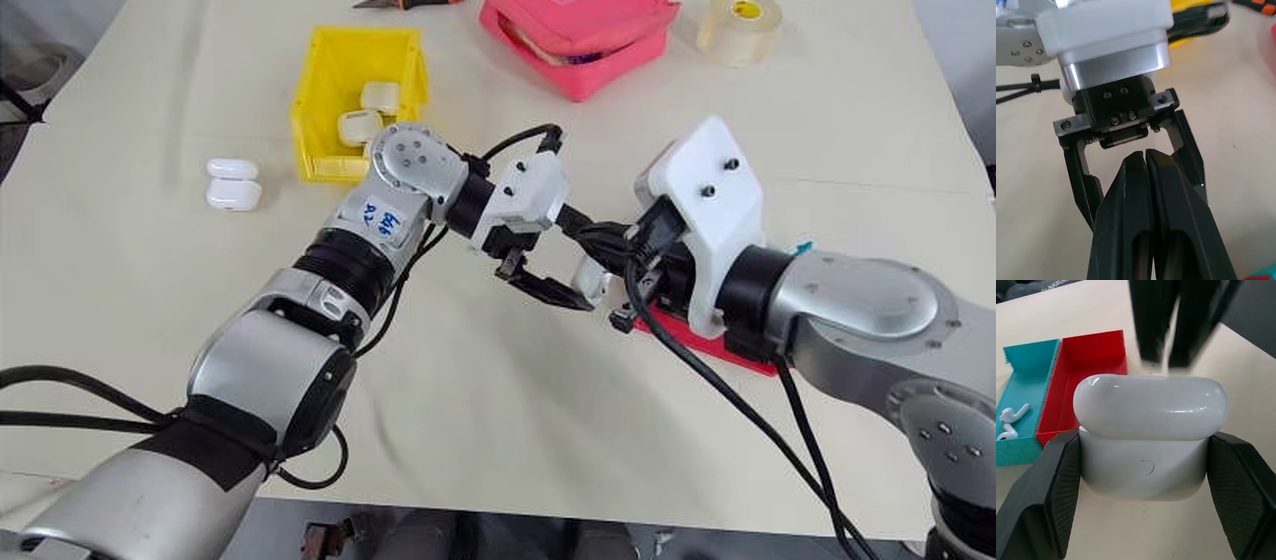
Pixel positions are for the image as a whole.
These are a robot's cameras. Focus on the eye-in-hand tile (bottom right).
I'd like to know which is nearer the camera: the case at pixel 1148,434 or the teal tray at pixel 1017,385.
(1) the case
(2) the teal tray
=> (1) the case
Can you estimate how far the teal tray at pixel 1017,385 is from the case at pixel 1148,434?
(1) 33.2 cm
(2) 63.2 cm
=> (1) 33.2 cm
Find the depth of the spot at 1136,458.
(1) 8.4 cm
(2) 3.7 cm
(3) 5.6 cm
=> (1) 8.4 cm
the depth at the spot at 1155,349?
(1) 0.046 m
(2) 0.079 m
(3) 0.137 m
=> (2) 0.079 m
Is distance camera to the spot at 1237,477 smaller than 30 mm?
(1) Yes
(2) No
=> (2) No
